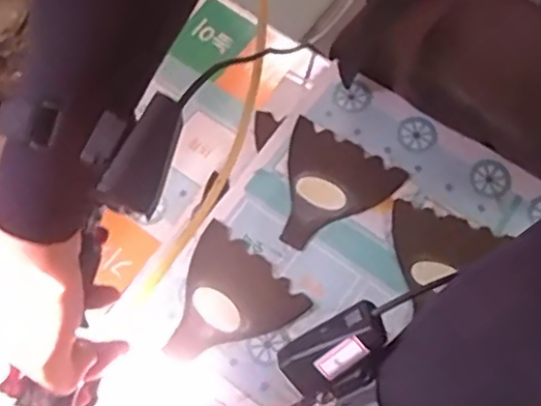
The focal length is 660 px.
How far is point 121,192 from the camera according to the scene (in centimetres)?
36.9

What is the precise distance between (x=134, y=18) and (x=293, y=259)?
0.31 meters

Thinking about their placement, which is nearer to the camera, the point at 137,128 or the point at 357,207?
the point at 137,128

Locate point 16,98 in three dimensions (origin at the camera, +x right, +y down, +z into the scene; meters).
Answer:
(-0.140, -0.057, 0.366)

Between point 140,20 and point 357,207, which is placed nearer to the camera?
point 140,20

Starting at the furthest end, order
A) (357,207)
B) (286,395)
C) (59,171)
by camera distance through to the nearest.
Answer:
(357,207), (286,395), (59,171)

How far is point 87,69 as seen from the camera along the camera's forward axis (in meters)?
0.37

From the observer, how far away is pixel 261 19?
1.959ft

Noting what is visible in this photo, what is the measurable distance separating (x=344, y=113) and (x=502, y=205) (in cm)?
18.1

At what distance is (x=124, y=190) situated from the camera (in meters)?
0.37

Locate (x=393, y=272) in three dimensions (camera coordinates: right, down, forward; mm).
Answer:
(116, 66, 624)

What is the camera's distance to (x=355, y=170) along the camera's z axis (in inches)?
26.07

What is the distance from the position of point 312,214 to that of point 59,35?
336 mm

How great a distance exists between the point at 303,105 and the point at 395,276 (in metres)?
0.20

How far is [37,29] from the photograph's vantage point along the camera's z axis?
0.37 meters

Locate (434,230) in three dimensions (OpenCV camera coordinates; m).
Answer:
(0.159, 0.026, 0.642)

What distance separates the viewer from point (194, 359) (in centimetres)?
59.8

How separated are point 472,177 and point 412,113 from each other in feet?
0.29

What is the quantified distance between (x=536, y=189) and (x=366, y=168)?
0.17 m

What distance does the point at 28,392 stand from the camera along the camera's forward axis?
39.7cm

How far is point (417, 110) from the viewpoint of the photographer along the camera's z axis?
686 millimetres

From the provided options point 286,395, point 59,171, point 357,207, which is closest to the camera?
point 59,171

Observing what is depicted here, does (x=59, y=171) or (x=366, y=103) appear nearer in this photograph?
(x=59, y=171)
